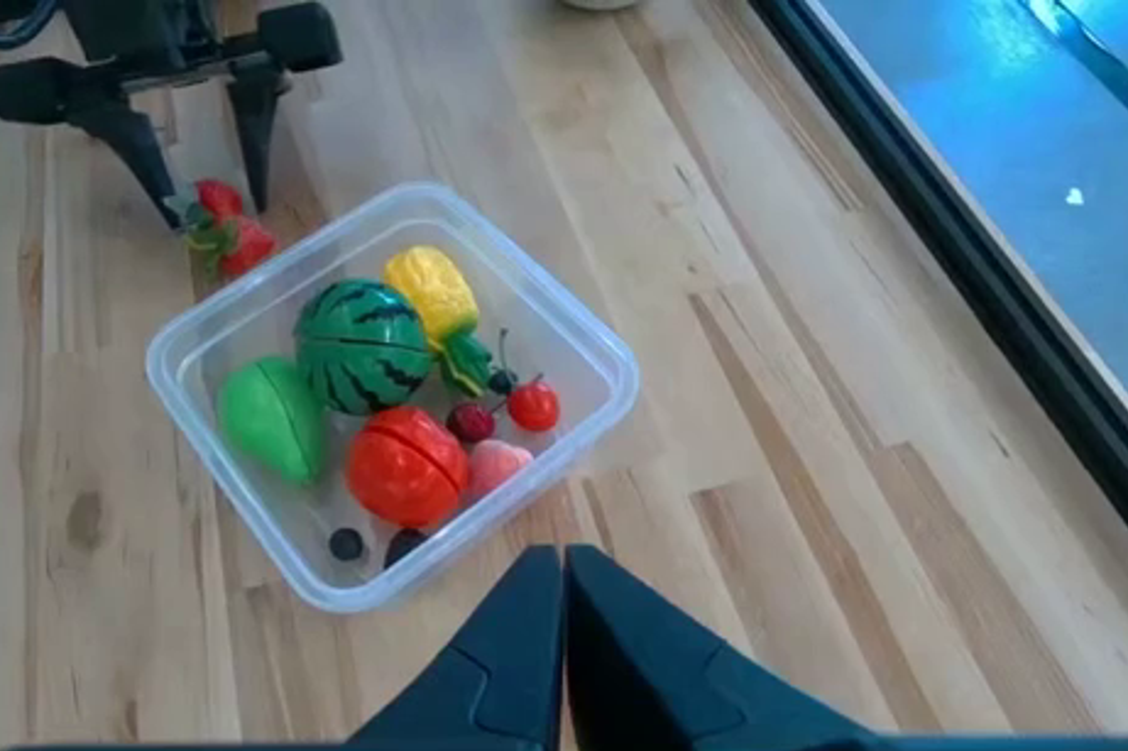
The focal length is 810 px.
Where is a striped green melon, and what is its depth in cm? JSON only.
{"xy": [356, 343], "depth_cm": 36.3}
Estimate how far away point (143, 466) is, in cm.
40.3
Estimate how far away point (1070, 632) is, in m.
0.35
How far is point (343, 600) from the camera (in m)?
0.35
